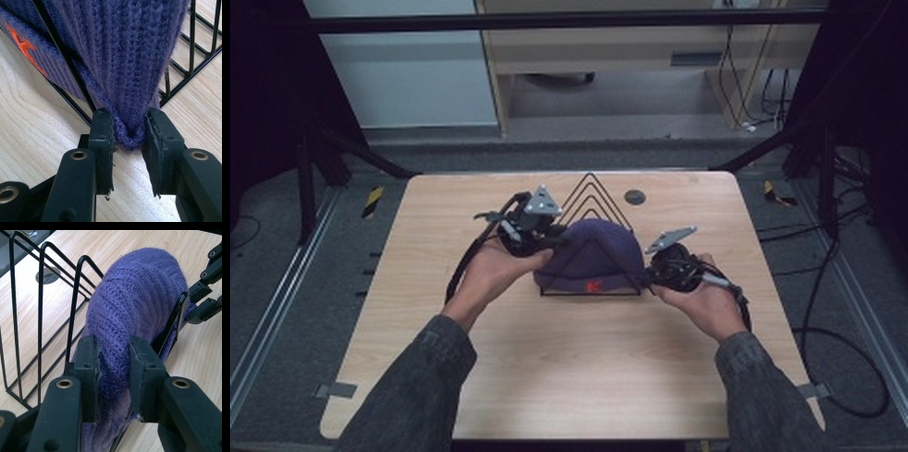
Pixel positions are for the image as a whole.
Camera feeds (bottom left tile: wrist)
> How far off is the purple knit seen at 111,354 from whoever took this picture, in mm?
97 mm
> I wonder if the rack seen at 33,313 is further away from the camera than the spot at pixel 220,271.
Yes
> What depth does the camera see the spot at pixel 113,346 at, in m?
0.098 m
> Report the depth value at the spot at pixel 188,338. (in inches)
11.6 in
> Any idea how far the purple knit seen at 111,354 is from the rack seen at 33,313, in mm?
268 mm
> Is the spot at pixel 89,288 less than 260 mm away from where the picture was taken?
No
